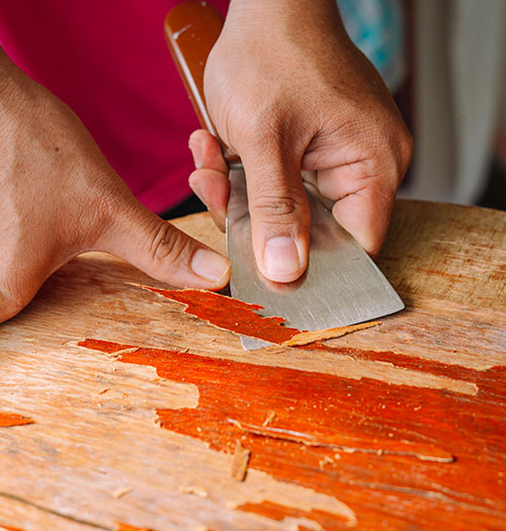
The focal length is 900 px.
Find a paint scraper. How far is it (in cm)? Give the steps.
Pixel: (332, 248)
Opposite edges: (168, 14), (341, 324)
Span in the image = √((341 − 168)² + (324 − 14)²) = 355 px
Physical span ≈ 14.0 cm
Distance = focal length × physical span / span in the image = 900 × 14.0 / 355 = 35.5 cm
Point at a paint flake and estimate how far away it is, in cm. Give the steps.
Pixel: (227, 310)
Opposite edges: (142, 286), (293, 334)
Span in the image = √((293 − 142)² + (334 − 286)²) = 158 px
Physical span ≈ 6.1 cm
Distance = focal length × physical span / span in the image = 900 × 6.1 / 158 = 34.7 cm
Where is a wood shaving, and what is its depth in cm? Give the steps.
Pixel: (327, 333)
Opposite edges: (281, 344), (381, 322)
Span in the image = √((381 − 281)² + (344 − 322)²) = 102 px
Physical span ≈ 3.8 cm
Distance = focal length × physical span / span in the image = 900 × 3.8 / 102 = 33.5 cm
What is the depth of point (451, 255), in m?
0.37
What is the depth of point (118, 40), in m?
0.45
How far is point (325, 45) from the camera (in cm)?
38.1
